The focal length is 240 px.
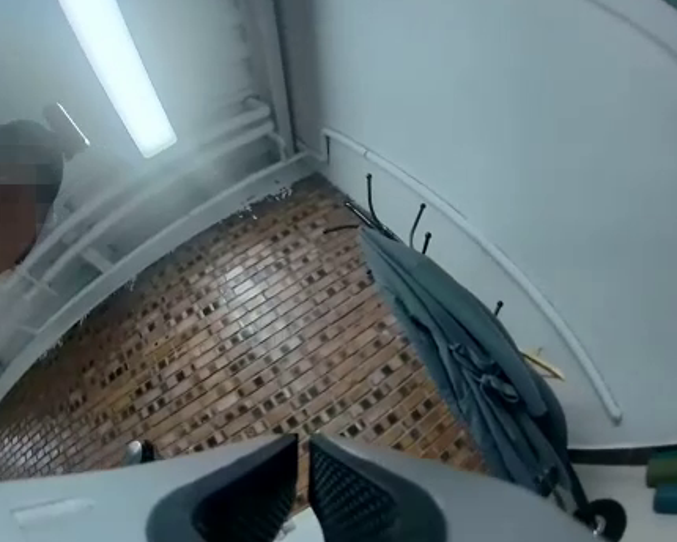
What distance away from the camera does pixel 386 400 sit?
94.3 centimetres

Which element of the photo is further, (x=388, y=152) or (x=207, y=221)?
(x=207, y=221)

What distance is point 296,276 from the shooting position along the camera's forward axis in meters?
1.266

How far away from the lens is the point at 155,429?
2.529 feet

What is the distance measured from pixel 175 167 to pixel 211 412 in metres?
1.386

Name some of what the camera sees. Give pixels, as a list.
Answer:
- ceiling strip (106, 37)

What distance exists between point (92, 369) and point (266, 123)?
1890 millimetres

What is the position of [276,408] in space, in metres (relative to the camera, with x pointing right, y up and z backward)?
(-0.264, -0.594, -0.892)

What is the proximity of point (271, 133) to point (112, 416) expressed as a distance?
1.956 m

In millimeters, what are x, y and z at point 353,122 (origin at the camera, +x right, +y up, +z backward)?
(93, 796, -1223)

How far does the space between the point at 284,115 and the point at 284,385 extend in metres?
1.698

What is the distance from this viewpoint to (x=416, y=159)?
1.055 metres

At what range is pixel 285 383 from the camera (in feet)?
3.141

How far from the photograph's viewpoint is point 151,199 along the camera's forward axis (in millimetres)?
1431

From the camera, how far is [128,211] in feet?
3.674

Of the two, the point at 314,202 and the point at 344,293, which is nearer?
the point at 344,293

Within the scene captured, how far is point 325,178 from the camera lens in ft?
5.683

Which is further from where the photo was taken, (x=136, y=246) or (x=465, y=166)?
(x=136, y=246)
